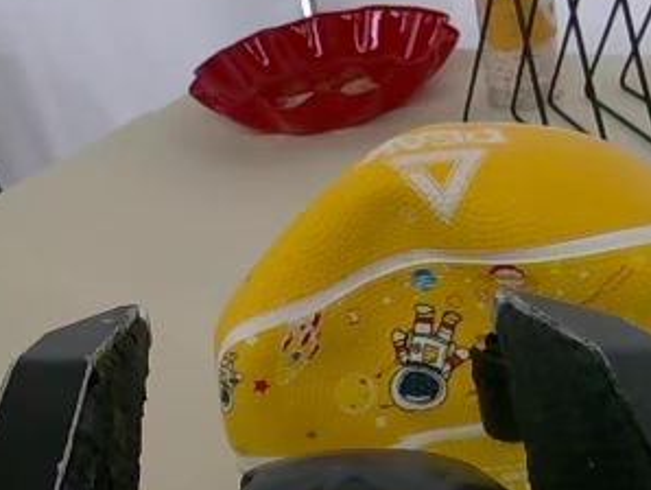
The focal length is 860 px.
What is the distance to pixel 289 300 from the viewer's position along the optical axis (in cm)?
25.9

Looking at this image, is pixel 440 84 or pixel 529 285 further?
pixel 440 84

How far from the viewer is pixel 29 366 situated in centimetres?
7.3

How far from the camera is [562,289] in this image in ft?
0.79

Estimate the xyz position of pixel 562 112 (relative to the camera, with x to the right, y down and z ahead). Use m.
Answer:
(0.161, -0.090, 0.609)

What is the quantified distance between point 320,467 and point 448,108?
60.8 centimetres

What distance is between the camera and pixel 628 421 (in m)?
0.07

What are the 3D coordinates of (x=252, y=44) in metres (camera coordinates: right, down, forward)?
(-0.071, -0.190, 0.817)

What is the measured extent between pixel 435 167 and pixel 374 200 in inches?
0.82

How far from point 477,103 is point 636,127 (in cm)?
12.5

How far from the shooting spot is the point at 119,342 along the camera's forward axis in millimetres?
81

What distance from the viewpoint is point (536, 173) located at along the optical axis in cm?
24.8

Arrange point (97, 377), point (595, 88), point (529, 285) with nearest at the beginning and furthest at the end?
point (97, 377)
point (529, 285)
point (595, 88)

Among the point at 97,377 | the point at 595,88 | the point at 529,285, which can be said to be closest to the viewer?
the point at 97,377

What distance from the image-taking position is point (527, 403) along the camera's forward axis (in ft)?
0.31

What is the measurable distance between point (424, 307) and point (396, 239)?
21 millimetres

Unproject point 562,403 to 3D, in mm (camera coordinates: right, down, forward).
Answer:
(22, 15, 83)

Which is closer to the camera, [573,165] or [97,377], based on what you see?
[97,377]

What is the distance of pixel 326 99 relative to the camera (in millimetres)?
678

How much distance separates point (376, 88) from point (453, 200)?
438mm

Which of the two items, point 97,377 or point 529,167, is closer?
point 97,377

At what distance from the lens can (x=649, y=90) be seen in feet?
2.01

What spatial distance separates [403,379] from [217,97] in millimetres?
533
